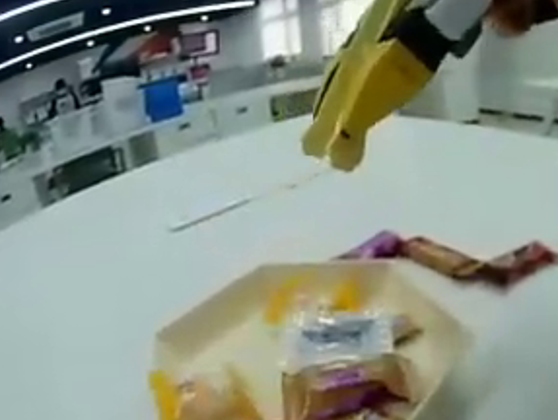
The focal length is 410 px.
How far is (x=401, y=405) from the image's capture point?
0.687 ft

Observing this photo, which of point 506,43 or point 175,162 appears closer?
point 175,162

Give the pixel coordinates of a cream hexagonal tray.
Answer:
(220,325)

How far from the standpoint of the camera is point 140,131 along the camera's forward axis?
94.23 inches

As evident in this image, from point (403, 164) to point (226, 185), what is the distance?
1.053 feet

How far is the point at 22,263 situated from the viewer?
0.646 m

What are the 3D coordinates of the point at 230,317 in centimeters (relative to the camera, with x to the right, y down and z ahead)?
(-4.2, 8.7, 33.0)

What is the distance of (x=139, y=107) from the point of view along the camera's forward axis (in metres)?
2.510

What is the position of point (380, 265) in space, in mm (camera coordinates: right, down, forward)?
(82, 45, 325)

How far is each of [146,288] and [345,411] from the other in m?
0.302

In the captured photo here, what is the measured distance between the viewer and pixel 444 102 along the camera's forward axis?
4.058 metres

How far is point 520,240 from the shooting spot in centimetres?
38.1

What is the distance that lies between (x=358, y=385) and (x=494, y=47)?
5.085 m

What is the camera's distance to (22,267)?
2.057 ft

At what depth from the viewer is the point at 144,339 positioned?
353mm

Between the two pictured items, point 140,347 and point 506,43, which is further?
point 506,43

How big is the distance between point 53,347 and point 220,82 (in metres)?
4.076
